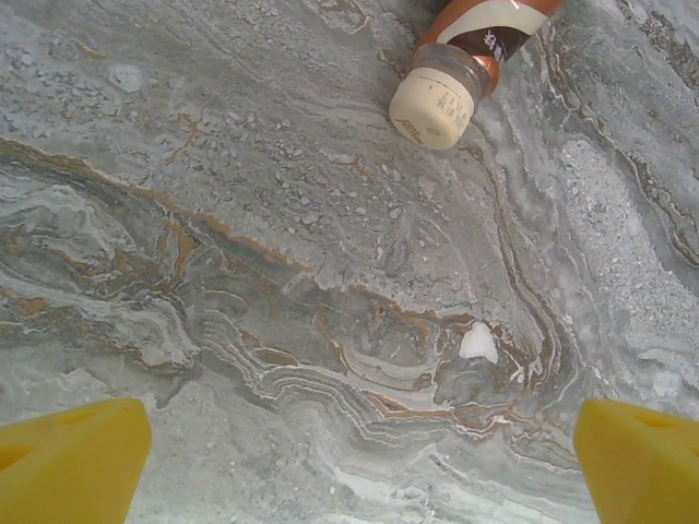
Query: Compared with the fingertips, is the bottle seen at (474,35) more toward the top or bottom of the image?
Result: top
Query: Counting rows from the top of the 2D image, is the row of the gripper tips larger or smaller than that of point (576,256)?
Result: larger
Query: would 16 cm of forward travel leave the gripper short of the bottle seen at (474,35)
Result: no
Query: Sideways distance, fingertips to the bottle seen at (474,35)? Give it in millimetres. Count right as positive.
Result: 44
